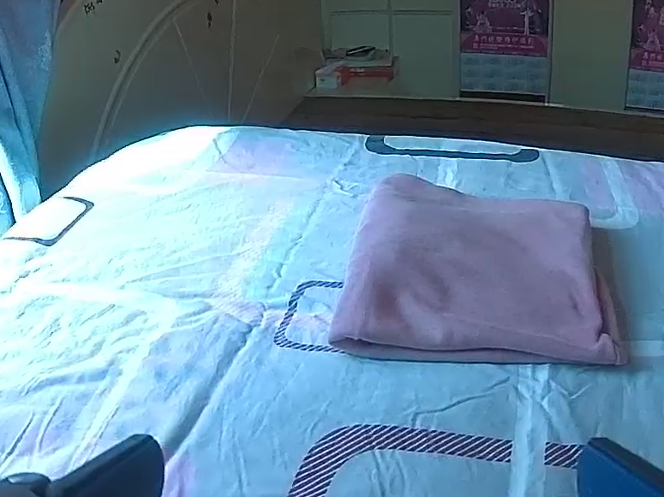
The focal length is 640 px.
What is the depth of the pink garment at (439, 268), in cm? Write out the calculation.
Real span ≈ 23.0 cm
Endpoints: (349, 263), (600, 278)
Span in the image = sqrt((600 - 349)^2 + (278 - 263)^2) = 251 px
Distance from the camera = focal length * real span / span in the image = 640 * 23.0 / 251 = 58.6 cm
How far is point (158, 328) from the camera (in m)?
0.571
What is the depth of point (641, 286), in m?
0.615
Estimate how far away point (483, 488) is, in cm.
41.9
